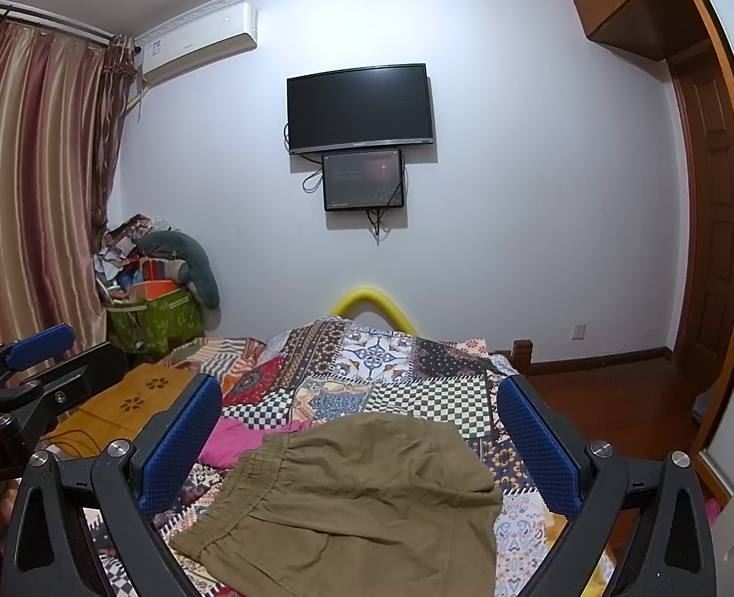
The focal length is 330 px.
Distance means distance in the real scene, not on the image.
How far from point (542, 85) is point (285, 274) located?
1.778 meters

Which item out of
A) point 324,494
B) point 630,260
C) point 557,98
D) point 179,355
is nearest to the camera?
point 324,494

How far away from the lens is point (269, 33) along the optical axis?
1.403 m

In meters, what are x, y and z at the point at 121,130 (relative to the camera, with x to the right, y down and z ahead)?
(-1.728, -1.174, 1.624)

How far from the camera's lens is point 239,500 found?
0.375 meters

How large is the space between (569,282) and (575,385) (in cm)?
59.2

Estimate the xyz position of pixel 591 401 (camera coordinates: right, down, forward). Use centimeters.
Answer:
(121.0, 56.4, 141.3)

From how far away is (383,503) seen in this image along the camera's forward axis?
1.313 feet

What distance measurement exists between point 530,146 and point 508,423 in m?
1.751

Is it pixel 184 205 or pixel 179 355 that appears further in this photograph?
pixel 184 205

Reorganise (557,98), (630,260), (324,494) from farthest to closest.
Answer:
(630,260)
(557,98)
(324,494)

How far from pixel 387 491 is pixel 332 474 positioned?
0.275ft

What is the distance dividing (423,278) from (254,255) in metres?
0.929

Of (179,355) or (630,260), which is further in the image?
(630,260)

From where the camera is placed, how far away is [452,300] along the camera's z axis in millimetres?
1696

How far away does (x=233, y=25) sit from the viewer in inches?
50.25

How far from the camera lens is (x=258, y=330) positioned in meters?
1.877

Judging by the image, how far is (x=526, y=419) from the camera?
9.1cm

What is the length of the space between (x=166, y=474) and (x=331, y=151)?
1650 mm

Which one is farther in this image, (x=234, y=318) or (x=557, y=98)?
(x=234, y=318)

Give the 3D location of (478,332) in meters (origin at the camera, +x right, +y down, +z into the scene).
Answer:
(0.608, 0.187, 1.725)

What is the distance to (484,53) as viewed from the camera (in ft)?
4.306

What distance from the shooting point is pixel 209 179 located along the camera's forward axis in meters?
1.681
